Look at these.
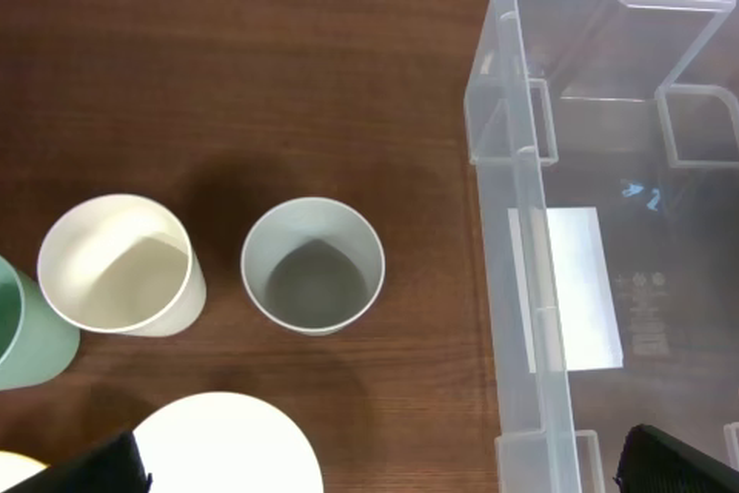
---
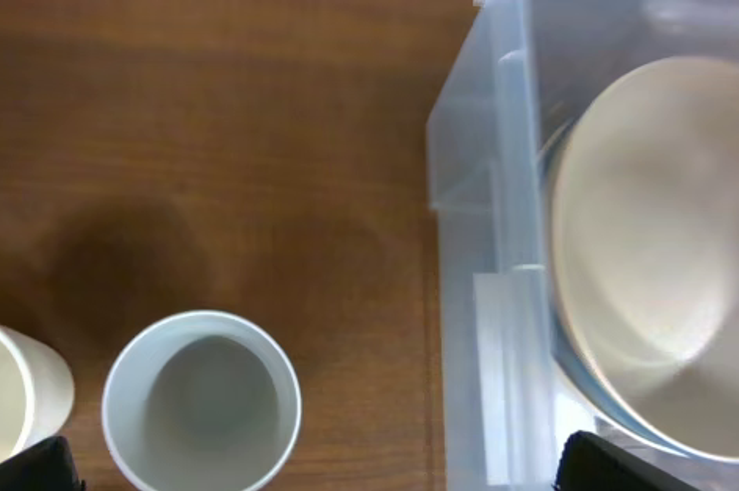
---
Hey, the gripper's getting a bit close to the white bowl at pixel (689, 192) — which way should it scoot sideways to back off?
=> Left
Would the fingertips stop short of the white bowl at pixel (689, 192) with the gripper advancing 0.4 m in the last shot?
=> No
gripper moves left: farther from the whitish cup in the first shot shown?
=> No
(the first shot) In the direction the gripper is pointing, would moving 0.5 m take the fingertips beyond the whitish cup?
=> Yes
